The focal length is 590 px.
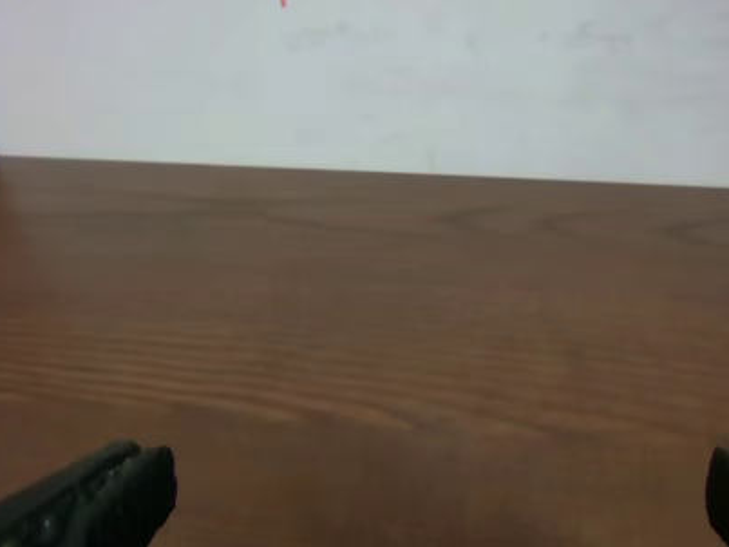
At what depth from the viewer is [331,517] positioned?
286 millimetres

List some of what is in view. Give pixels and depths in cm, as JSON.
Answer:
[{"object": "white wall", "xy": [494, 31], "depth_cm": 53.8}]

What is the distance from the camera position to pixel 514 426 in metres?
0.32

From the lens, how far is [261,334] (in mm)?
412

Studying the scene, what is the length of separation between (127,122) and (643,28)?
21.13 inches

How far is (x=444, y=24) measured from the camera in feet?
1.79

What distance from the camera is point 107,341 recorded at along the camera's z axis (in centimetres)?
41.7

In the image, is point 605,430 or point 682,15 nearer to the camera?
point 605,430

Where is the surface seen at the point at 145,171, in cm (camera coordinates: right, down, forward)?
(-23.0, -11.0, 66.4)

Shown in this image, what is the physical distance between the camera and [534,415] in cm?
32.8

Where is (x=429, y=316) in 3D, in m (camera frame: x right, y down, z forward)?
(0.047, 0.030, 0.413)

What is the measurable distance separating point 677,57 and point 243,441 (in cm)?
49.7

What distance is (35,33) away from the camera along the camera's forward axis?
63.7 cm

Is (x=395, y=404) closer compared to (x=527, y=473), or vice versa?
(x=527, y=473)

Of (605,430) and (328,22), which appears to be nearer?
(605,430)

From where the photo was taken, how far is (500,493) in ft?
0.94

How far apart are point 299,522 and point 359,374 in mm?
105

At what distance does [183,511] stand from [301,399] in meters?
0.09
